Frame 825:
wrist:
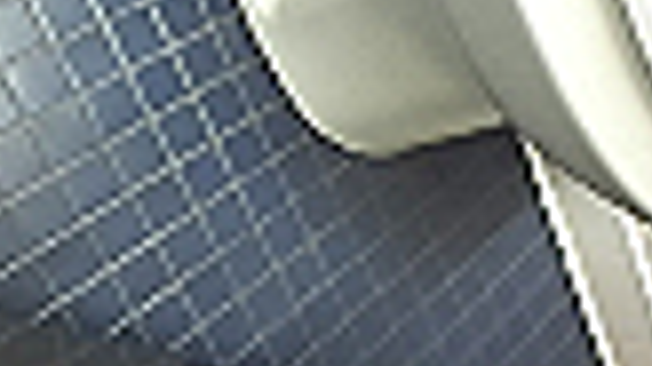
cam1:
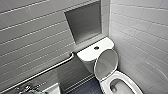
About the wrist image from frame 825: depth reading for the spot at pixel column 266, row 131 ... 0.742 m
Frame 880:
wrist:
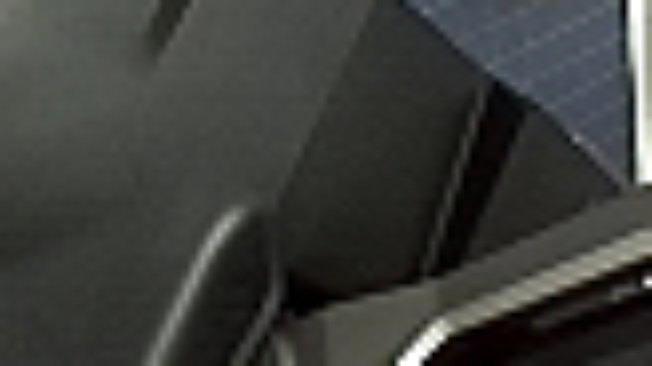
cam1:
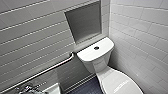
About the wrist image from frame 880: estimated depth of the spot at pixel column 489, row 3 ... 0.920 m
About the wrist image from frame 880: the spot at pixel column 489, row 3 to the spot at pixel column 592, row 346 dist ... 0.649 m
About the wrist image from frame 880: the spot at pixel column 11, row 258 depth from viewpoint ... 0.384 m
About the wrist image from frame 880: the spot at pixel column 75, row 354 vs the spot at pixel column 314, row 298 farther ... The spot at pixel column 314, row 298
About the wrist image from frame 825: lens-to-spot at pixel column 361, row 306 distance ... 0.826 m
